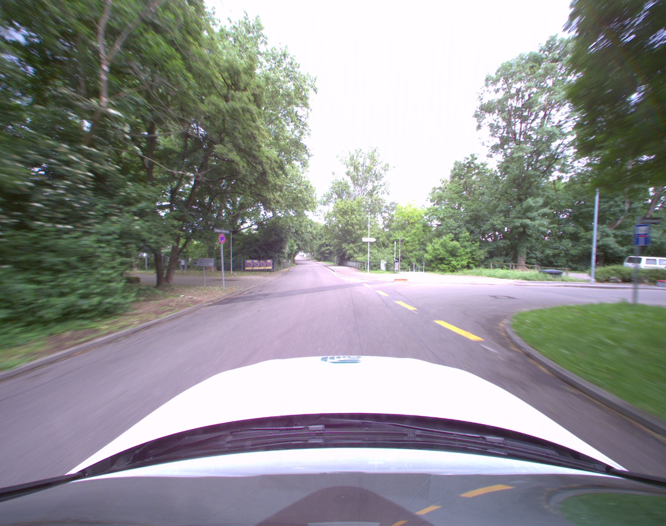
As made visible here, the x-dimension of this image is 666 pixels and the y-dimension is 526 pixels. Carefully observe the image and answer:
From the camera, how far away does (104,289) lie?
242 inches

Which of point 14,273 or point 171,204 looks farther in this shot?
point 171,204

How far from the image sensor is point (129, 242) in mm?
7272

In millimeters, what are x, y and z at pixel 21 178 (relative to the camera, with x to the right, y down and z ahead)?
(-6581, -1709, 5192)

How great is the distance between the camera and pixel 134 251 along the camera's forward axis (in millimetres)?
7199

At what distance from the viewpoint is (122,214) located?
24.1ft

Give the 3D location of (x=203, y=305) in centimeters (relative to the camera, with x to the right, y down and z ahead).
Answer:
(-457, 148, 849)

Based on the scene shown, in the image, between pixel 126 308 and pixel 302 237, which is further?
pixel 302 237

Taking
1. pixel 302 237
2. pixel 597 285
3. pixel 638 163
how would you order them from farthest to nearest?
1. pixel 302 237
2. pixel 597 285
3. pixel 638 163

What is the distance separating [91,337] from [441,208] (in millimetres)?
34567

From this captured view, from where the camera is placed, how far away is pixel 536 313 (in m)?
6.42

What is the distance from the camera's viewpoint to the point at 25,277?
540 cm

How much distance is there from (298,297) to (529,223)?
25.7m

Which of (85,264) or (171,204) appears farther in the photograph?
(171,204)

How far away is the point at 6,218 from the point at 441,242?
2867cm

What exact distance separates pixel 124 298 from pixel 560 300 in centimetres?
1401

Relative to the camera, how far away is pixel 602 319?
18.9ft

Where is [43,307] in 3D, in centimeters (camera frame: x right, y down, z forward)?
(-614, 95, 520)

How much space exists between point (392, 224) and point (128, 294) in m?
49.4

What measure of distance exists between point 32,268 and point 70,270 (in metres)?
0.79

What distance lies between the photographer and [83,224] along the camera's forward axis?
665cm

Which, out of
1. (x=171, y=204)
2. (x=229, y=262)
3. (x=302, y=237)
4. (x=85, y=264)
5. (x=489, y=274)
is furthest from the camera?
(x=302, y=237)

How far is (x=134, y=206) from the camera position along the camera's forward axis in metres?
7.24
